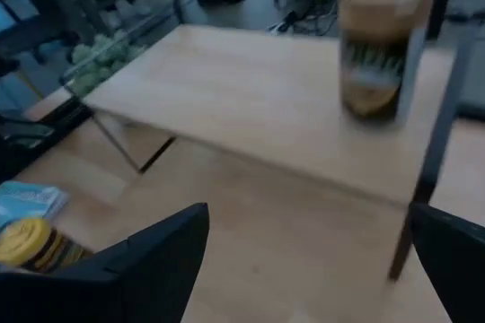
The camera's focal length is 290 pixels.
[request] What planar move lines the claw up with the yellow-lidded jar seen at <32, 248>, no forward motion?
[reply] 0.256 m to the left and 0.124 m down
[request] how far do the fingers have to go forward to get to the yellow-lidded jar seen at <32, 248>
[reply] Approximately 0.141 m
